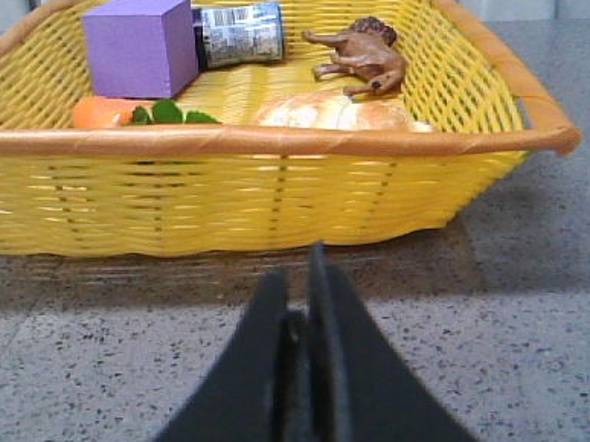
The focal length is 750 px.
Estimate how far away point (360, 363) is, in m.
0.084
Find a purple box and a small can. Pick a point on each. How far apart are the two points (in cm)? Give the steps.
Purple box: at (137, 43), depth ~ 51.1 cm
Small can: at (241, 31), depth ~ 57.6 cm
Gap across the image ~ 6.8 cm
Depth gap = 57.6 - 51.1 = 6.5 cm
Straight-line distance = sqrt(gap across the image**2 + depth gap**2) = sqrt(6.8**2 + 6.5**2) = 9.4 cm
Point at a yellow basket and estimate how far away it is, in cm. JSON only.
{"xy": [188, 186], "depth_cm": 27.9}
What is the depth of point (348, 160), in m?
0.274
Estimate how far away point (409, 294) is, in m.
0.308
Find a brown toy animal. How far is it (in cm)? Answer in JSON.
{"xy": [362, 55], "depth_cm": 52.9}
